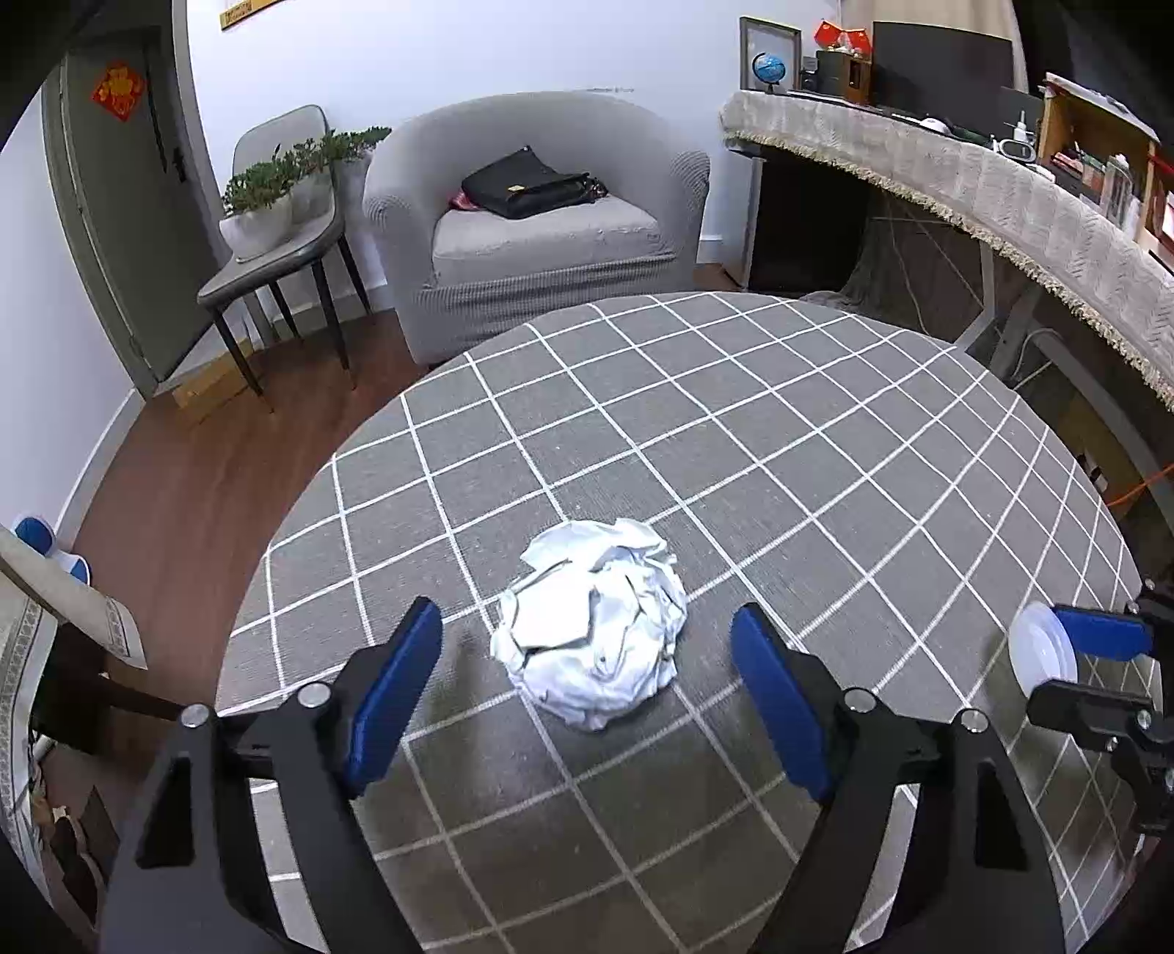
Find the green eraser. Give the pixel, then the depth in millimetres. No green eraser in this image.
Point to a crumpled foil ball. (595, 632)
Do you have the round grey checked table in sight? Yes.
